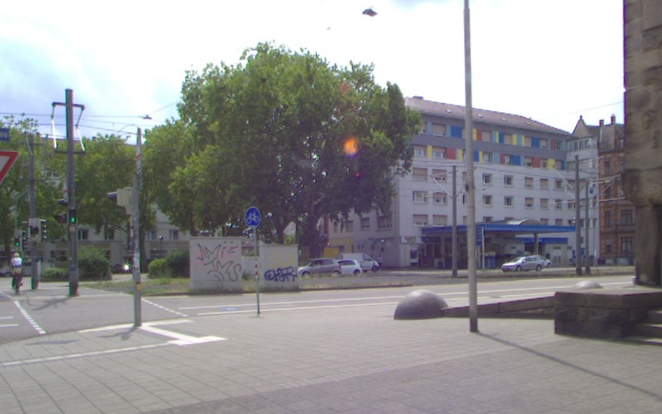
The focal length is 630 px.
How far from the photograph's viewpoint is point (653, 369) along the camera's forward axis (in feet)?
22.2

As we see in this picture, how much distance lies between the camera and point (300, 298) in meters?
23.3

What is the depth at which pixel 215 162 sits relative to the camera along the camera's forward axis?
189 feet

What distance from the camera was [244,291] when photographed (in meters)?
25.6

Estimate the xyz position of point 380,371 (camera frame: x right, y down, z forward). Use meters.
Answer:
(0.59, 1.85, 7.28)

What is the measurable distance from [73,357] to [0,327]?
19.9 feet

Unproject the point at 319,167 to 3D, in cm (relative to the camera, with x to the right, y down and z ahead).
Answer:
(-110, -375, 6578)

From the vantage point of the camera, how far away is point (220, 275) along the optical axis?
25876 millimetres

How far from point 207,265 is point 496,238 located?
55.9 metres

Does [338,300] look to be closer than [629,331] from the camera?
No

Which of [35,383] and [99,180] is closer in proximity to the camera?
[35,383]

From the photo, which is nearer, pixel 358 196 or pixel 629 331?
pixel 629 331

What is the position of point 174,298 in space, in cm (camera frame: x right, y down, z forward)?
(-568, 321, 2319)

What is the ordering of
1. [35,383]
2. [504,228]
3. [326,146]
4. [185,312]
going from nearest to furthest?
[35,383]
[185,312]
[326,146]
[504,228]

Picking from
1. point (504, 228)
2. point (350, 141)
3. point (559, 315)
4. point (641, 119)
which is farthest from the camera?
point (504, 228)

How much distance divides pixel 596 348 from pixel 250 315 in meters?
10.6

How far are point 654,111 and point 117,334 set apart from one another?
11.0 metres

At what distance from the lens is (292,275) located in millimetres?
27228

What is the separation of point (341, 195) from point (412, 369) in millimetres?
48619

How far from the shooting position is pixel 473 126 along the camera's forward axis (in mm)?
10447

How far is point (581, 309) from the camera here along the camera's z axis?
9188 millimetres

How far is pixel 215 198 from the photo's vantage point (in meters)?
57.9

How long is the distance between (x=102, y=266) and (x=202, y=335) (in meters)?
40.1
